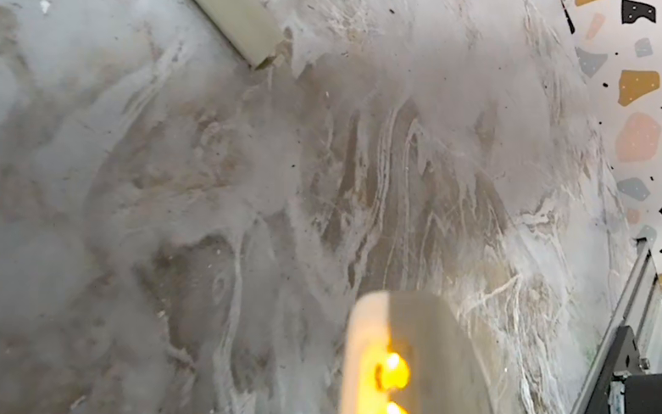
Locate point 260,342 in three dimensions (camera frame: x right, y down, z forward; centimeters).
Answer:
(-2.2, 4.2, 20.4)

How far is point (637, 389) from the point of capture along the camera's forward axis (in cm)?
41.5

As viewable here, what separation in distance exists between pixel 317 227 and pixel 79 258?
92 mm

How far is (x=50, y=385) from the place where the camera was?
15.6cm

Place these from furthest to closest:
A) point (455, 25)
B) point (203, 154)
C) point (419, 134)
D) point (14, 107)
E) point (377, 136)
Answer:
point (455, 25)
point (419, 134)
point (377, 136)
point (203, 154)
point (14, 107)

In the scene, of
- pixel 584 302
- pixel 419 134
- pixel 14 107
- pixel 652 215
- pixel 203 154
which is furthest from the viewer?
pixel 652 215

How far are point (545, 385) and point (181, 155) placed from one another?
0.282m

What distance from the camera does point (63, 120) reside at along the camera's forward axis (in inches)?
6.63

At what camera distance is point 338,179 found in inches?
9.86

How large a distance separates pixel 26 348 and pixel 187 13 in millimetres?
110

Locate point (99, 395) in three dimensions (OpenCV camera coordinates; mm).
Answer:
(-57, 44, 163)

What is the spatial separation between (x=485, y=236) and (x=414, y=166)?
0.252 feet

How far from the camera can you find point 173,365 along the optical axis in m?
0.180

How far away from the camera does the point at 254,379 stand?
0.199 meters

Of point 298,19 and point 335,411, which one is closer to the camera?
point 335,411

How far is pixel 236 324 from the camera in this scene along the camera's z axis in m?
0.198

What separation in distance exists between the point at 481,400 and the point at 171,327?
12.2cm

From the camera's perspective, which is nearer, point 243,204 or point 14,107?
point 14,107

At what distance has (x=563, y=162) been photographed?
0.488 metres

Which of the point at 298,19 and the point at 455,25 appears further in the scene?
the point at 455,25

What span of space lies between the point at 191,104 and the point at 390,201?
110 mm

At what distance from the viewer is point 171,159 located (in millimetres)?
191

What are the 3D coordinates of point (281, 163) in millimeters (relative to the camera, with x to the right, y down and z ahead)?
(-17, -16, 226)
